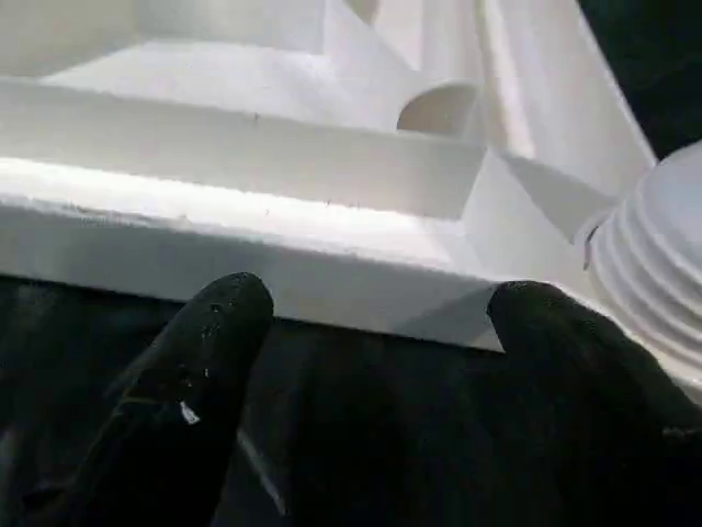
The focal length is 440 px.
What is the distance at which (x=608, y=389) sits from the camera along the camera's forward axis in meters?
0.070

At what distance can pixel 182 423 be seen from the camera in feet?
0.219

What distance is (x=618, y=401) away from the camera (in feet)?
0.223

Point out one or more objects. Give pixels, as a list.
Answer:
- standing leg (658, 253)
